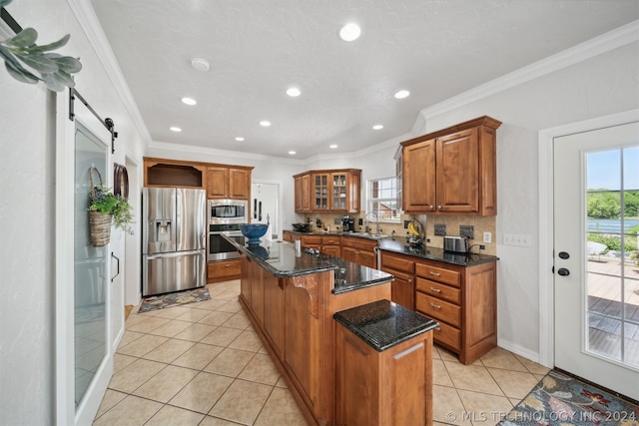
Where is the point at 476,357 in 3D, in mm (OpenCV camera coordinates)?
(1450, 1335, 2215)

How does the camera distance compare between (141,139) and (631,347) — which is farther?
(141,139)

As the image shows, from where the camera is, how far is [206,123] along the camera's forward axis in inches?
141

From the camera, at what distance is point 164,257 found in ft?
12.9

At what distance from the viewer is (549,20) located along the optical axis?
167cm

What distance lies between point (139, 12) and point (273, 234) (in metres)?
4.57

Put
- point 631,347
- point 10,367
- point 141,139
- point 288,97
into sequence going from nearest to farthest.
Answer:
point 10,367
point 631,347
point 288,97
point 141,139

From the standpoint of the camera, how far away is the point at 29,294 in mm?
1024

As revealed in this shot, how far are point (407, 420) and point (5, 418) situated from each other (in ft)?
5.44

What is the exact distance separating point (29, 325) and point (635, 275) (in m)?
3.59

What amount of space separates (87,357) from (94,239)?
0.77m

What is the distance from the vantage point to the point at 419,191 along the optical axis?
2873mm

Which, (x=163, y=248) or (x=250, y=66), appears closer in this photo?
(x=250, y=66)

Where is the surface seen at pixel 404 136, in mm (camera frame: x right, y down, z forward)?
(1466, -1320, 4125)

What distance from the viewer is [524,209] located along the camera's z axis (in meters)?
2.25

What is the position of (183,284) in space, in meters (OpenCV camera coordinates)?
(-2.31, 1.22, 4.07)

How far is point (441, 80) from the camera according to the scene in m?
2.40

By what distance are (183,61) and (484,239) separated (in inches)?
133

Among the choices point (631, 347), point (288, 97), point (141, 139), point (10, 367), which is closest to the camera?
point (10, 367)

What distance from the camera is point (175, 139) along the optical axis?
433 cm

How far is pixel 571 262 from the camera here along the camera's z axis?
2.00 metres

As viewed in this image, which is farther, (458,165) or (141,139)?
(141,139)

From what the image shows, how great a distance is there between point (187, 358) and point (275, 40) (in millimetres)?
2867
